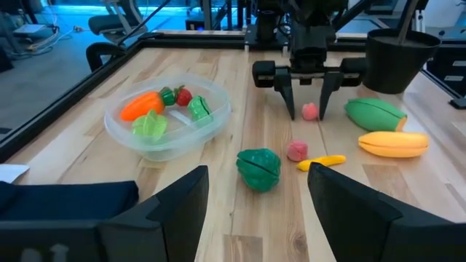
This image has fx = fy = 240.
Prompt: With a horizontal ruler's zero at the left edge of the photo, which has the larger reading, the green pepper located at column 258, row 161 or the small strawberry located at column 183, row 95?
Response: the green pepper

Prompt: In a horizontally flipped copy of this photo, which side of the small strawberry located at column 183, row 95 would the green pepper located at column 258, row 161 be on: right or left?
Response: left

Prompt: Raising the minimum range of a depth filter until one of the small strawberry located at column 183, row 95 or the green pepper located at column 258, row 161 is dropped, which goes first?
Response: the green pepper

